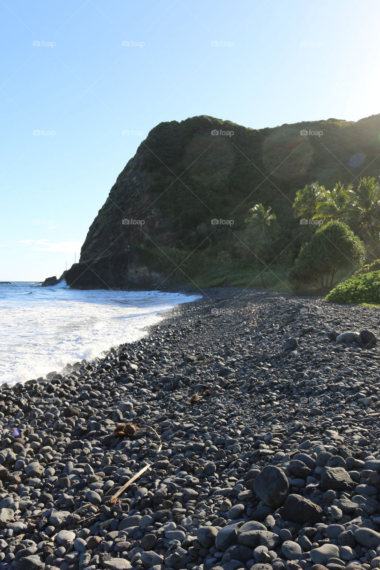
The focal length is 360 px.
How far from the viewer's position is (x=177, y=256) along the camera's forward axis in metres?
79.3

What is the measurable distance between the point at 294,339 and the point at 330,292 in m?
13.9

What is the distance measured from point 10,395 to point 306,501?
639 centimetres

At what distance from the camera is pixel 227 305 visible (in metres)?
27.2

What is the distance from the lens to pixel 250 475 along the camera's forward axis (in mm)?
3736

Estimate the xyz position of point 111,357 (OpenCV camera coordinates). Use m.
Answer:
(-2.37, 2.18, 10.71)

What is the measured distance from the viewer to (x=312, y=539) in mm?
2631

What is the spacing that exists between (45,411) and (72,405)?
1.57ft

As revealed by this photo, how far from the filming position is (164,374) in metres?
8.52

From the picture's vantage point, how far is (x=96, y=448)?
5.12 metres

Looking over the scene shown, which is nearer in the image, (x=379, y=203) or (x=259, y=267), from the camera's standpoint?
(x=379, y=203)

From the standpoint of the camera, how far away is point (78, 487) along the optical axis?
4277mm

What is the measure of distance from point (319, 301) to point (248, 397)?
1600 centimetres

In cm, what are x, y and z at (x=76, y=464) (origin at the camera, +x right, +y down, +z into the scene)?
(-150, 237, 471)

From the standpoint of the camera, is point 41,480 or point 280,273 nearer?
point 41,480

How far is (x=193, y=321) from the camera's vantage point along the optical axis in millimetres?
18969

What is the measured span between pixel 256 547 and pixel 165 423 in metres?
3.24

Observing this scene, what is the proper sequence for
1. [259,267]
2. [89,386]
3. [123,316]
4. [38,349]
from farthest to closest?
[259,267]
[123,316]
[38,349]
[89,386]

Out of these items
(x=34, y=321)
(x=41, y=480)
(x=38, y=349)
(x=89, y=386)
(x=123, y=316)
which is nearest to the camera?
(x=41, y=480)

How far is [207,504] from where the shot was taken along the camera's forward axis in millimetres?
3531

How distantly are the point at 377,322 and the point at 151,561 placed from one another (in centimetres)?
961

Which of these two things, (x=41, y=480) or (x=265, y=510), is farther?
(x=41, y=480)

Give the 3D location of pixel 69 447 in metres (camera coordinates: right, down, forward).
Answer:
(-1.79, 2.42, 5.29)
